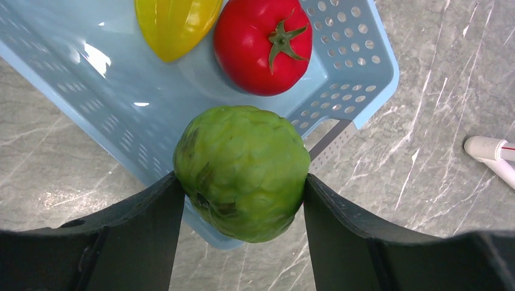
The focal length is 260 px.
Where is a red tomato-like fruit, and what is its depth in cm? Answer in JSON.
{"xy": [263, 43], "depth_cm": 18.7}
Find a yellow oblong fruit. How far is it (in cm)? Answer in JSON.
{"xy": [175, 24], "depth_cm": 18.2}
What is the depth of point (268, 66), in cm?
19.4
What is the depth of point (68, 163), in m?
0.209
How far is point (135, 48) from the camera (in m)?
0.210
